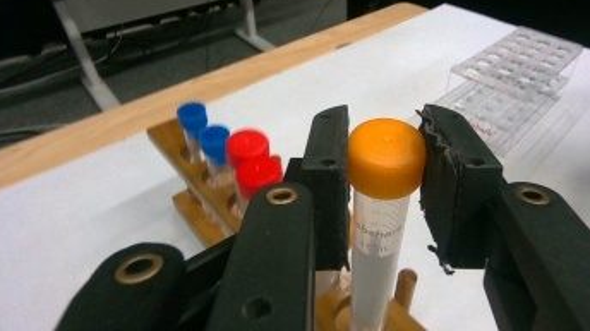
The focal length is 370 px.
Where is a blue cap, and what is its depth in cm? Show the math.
Position in the image: (215, 134)
Edges: (214, 126), (214, 162)
Size in the image = 162 - 126 = 36 px
Real size ≈ 2.0 cm
Depth = focal length × real size / size in the image = 370 × 2.0 / 36 = 20.6 cm
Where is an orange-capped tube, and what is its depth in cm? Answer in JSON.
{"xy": [386, 146], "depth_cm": 8.7}
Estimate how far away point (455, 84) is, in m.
0.487
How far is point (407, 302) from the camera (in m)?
0.191
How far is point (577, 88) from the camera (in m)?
0.489
